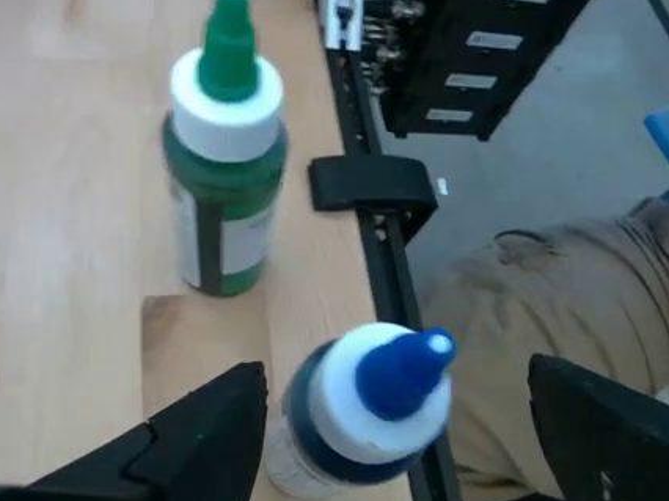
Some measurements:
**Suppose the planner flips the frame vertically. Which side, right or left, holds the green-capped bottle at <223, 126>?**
left

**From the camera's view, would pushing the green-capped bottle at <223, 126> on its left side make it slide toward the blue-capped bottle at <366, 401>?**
yes

